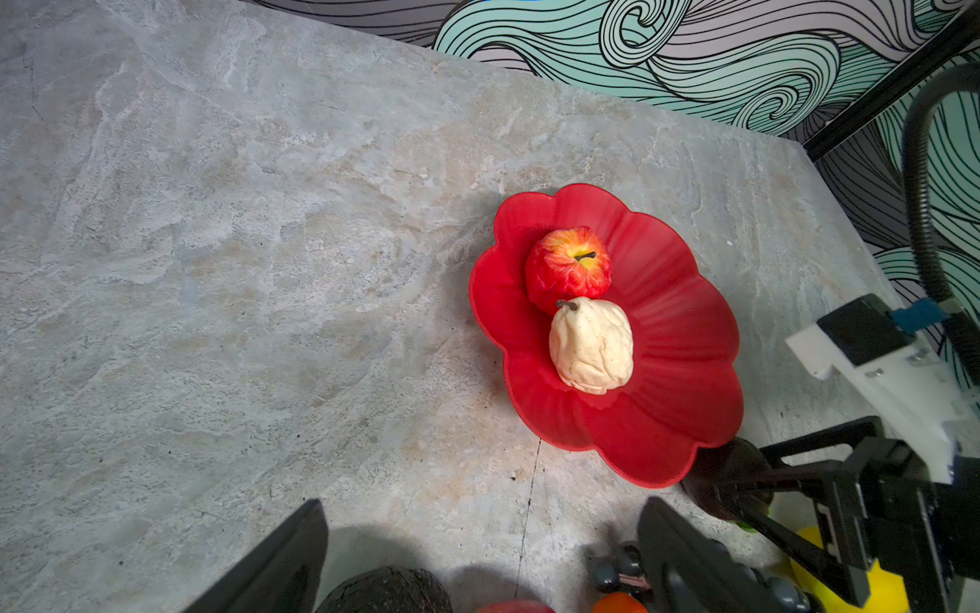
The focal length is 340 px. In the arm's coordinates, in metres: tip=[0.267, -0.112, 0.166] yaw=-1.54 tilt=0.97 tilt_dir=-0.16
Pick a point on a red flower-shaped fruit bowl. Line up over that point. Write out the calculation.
Red flower-shaped fruit bowl: at (675, 411)
Where the gripper would land: (415, 511)
Error right in the image ≈ 0.213 m
Error up in the image ≈ 0.068 m
Image right, in the arm's axes = (cos(yaw), sin(yaw)) = (cos(-1.54), sin(-1.54)) = (0.031, -1.000)
Image up, in the arm's axes = (-sin(yaw), cos(yaw)) = (1.000, 0.031)
Move = error right · image right + error up · image up = 0.213 · (0.031, -1.000) + 0.068 · (1.000, 0.031) = (0.075, -0.211) m
Goal = tip + move = (0.267, -0.112) + (0.075, -0.211) = (0.342, -0.323) m
Length of the move = √(0.075² + (-0.211)²) = 0.224 m
Already lined up (within 0.02 m)? 0.224 ≥ 0.02, so no
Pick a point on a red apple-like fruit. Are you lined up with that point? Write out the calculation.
Red apple-like fruit: at (569, 264)
Where the gripper would land: (415, 511)
Error right in the image ≈ 0.100 m
Error up in the image ≈ 0.160 m
Image right, in the arm's axes = (cos(yaw), sin(yaw)) = (cos(-1.54), sin(-1.54)) = (0.031, -1.000)
Image up, in the arm's axes = (-sin(yaw), cos(yaw)) = (1.000, 0.031)
Move = error right · image right + error up · image up = 0.100 · (0.031, -1.000) + 0.160 · (1.000, 0.031) = (0.163, -0.095) m
Goal = tip + move = (0.267, -0.112) + (0.163, -0.095) = (0.430, -0.207) m
Length of the move = √(0.163² + (-0.095)²) = 0.189 m
Lined up (within 0.02 m)? 0.189 ≥ 0.02, so no
